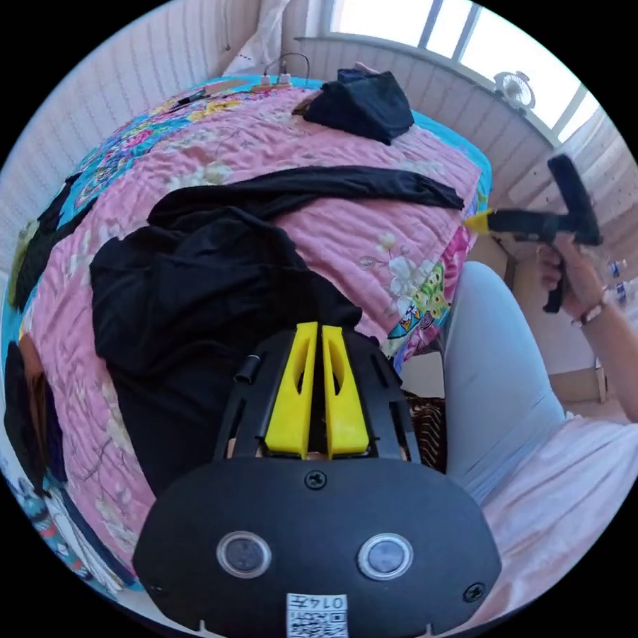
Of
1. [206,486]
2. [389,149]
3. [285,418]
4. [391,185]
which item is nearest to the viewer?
[206,486]

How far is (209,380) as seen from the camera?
0.610 feet

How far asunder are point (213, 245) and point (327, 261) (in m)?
0.14

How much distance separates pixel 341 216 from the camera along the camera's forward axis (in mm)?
261

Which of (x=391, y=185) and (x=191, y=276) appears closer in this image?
(x=191, y=276)

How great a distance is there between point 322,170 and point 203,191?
0.620ft

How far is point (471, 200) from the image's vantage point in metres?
0.33

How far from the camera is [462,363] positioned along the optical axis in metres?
0.25

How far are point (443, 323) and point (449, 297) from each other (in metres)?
0.05

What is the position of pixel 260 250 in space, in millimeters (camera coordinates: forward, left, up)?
(221, 68, 80)

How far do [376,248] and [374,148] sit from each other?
29.3cm

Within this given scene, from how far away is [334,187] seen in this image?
0.870 ft

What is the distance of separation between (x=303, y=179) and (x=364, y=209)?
4.11 inches

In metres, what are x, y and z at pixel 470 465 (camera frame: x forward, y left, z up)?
(0.168, -0.197, -0.189)

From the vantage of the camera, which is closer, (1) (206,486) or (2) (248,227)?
(1) (206,486)

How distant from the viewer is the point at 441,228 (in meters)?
0.29

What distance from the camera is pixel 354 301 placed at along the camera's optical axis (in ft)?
0.77

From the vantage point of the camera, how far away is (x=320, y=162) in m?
0.29

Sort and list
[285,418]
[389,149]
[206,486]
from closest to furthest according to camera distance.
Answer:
[206,486] < [285,418] < [389,149]

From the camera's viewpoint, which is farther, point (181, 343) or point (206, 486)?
point (181, 343)

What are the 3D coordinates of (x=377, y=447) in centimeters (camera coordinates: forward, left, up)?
(5.7, -2.0, -4.3)

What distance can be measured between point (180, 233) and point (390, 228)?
30.1 cm

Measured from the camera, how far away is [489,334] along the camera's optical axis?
226mm
